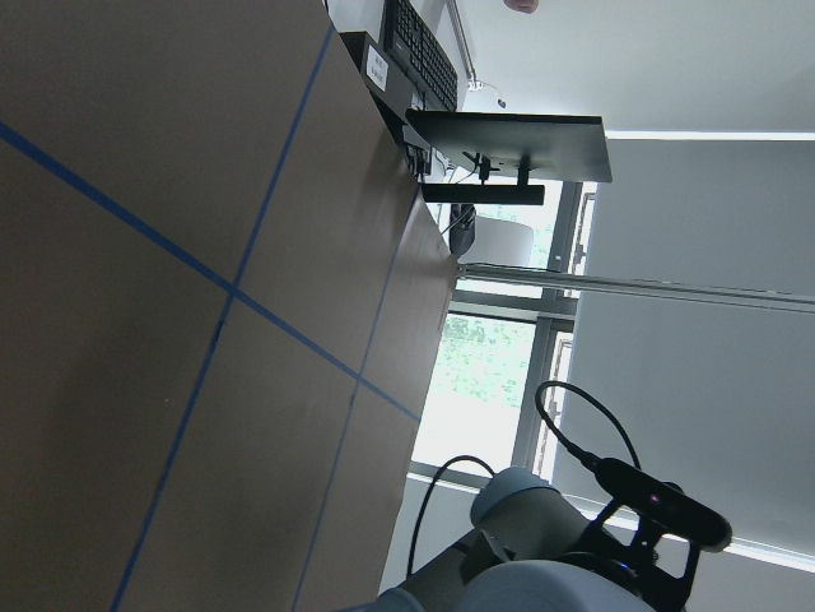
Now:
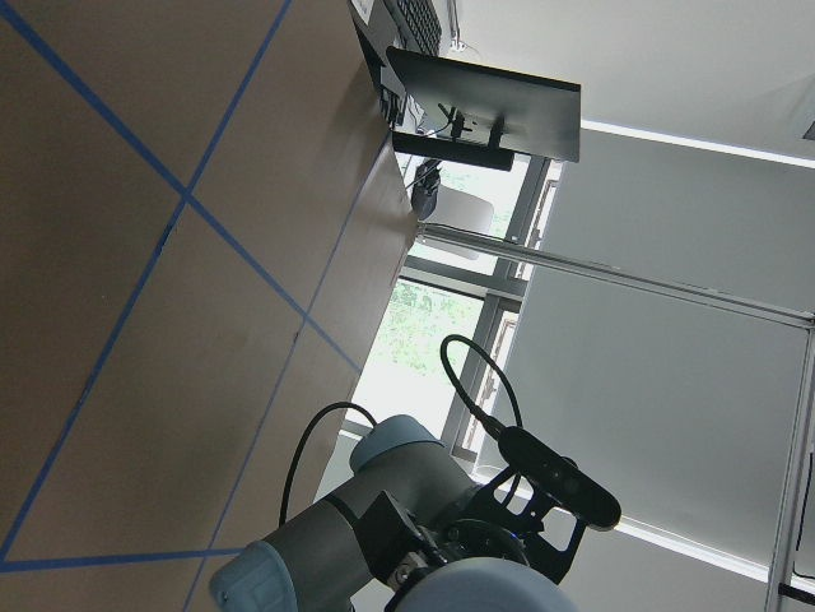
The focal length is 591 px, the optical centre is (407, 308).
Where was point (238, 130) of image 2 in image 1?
[274, 219]
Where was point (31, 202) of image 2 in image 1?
[94, 329]
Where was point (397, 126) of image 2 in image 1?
[426, 177]
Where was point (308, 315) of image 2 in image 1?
[361, 376]
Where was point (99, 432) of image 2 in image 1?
[178, 526]
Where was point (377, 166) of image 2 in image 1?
[411, 220]
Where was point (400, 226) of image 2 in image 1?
[441, 271]
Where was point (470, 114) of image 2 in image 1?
[496, 156]
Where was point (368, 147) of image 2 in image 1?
[400, 204]
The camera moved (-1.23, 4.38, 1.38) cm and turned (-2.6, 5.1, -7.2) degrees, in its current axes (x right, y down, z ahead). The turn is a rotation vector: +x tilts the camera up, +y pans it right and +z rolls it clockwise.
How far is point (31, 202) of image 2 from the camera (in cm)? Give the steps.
Same point in image 1: (94, 329)
Lens distortion: small
Without the rotation = (94, 329) rotated by (2.6, -5.1, 7.2) degrees = (24, 258)
Shift in y = 258 - 202 = 56 px
Pixels from centre = 258 - 308 = -50 px
Depth = (focal length * move down - pixels from centre * move ahead) / shift = (591 * 4.38 - (-50) * 1.38) / 56 = (2588.58 - (-69)) / 56 = 2657.58 / 56 = 47.5 cm
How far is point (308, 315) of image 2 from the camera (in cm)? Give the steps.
Same point in image 1: (361, 376)
Lens distortion: small
Without the rotation = (361, 376) rotated by (2.6, -5.1, 7.2) degrees = (301, 340)
Shift in y = 340 - 315 = 25 px
Pixels from centre = 340 - 308 = 32 px
Depth = (focal length * move down - pixels from centre * move ahead) / shift = (591 * 4.38 - 32 * 1.38) / 25 = (2588.58 - 44.16) / 25 = 2544.42 / 25 = 101.8 cm
